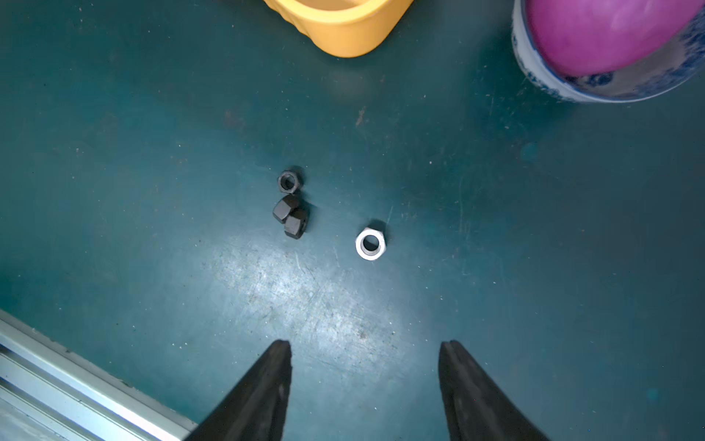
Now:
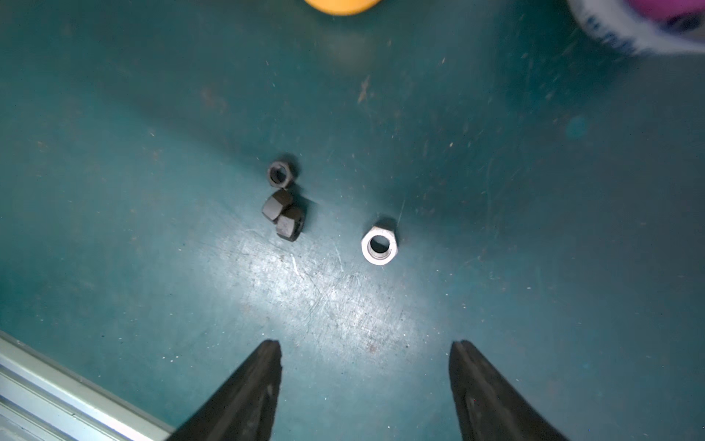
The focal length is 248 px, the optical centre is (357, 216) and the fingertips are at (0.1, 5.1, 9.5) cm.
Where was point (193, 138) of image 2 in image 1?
[215, 149]
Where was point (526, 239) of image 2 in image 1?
[491, 241]
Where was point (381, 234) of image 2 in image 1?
[372, 234]
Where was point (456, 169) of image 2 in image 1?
[435, 182]
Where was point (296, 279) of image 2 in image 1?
[298, 273]
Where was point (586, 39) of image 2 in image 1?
[532, 85]
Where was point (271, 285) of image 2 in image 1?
[275, 278]
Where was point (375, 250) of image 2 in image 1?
[366, 248]
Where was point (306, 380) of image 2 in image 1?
[303, 365]
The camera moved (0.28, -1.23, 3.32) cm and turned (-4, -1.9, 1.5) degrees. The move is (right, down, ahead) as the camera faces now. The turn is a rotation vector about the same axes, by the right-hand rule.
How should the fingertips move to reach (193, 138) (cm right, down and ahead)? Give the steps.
Match in image 1: (215, 149)
Lens distortion: small
Corrected for the turn = (215, 149) rotated by (4, 1.9, -1.5) degrees = (221, 135)
Parallax in x = 221 - 193 = 28 px
Pixels from centre = 221 - 357 = -136 px
Depth = (focal length * move right - pixels from centre * move ahead) / parallax = (248 * 0.28 - (-136) * 3.32) / 28 = (69.44 - (-451.52)) / 28 = 520.96 / 28 = 18.6 cm
Right of the camera ~ -12.4 cm
Down from the camera ~ -5.5 cm
From the fingertips = (right, down, depth) - fingertips = (-12.4, -5.5, 18.6) - (0.1, 5.1, 9.5) = (-12.5, -10.6, 9.1) cm
Between the fingers? no
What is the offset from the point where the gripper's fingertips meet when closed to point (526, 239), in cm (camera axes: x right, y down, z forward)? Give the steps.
Match in image 1: (491, 241)
Lens distortion: small
Corrected for the turn = (491, 241) rotated by (4, 1.9, -1.5) degrees = (502, 220)
Parallax in x = 502 - 526 = -24 px
Pixels from centre = 502 - 357 = 145 px
Depth = (focal length * move right - pixels from centre * move ahead) / parallax = (248 * 0.28 - 145 * 3.32) / (-24) = (69.44 - 481.4) / (-24) = -411.96 / (-24) = 17.2 cm
Right of the camera = (x - centre x) * depth / focal length = (526 - 357) * 17.2 / 248 = 11.7 cm
Down from the camera = (y - centre y) * depth / focal length = (239 - 216) * 17.2 / 248 = 1.6 cm
From the fingertips = (right, down, depth) - fingertips = (11.7, 1.6, 17.2) - (0.1, 5.1, 9.5) = (11.6, -3.5, 7.7) cm
Between the fingers? no
